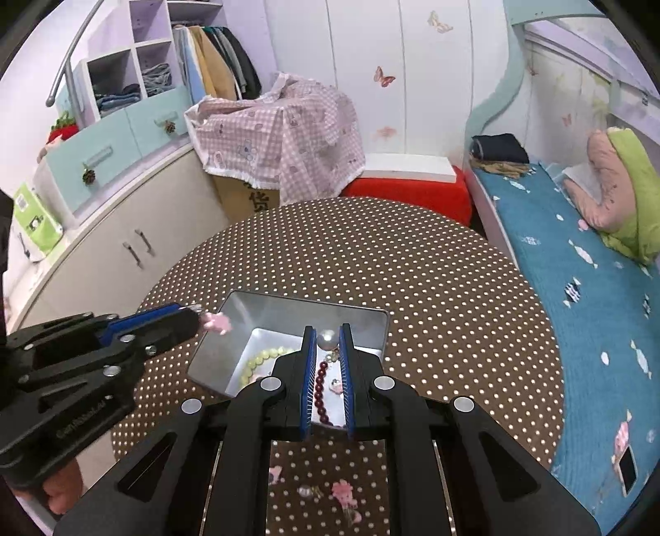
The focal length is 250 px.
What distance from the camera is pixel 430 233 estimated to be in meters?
0.35

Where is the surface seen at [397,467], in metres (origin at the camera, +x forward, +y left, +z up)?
(0.046, -0.017, -0.046)

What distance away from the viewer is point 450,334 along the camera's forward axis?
0.775 feet

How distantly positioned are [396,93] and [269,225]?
52.39 inches

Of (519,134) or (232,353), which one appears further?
(519,134)

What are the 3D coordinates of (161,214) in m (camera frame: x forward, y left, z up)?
(0.813, 0.627, 0.231)

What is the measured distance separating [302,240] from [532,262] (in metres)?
0.77

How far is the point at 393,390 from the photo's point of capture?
74 millimetres

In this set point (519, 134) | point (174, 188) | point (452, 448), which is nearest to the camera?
point (452, 448)

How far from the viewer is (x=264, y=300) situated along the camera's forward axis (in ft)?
0.74

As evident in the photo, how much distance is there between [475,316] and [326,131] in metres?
1.05

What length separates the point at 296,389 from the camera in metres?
0.08

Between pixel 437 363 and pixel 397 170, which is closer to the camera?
pixel 437 363

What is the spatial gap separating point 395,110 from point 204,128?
106.9cm

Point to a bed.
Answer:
[578, 289]

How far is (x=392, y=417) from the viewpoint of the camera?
0.211ft

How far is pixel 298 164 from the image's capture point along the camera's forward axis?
2.803 feet

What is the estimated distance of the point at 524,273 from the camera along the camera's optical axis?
64.0 centimetres
